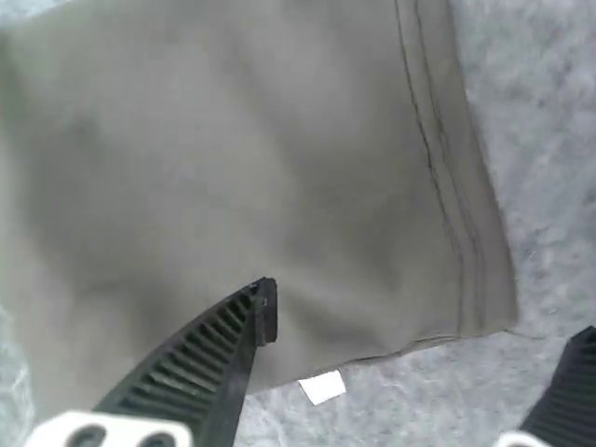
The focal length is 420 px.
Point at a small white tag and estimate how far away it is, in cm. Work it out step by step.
Position in the image: (321, 386)
Edge pixels: (305, 393), (342, 378)
Apparent span = sqrt((342 - 305)**2 + (393 - 378)**2) = 40 px
True span ~ 1.7 cm
Distance from the camera = focal length * true span / apparent span = 420 * 1.7 / 40 = 17.9 cm
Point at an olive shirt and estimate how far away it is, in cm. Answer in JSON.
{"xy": [232, 168], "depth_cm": 16.6}
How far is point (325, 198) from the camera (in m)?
0.163
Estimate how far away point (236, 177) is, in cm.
16.6
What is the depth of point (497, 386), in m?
0.165
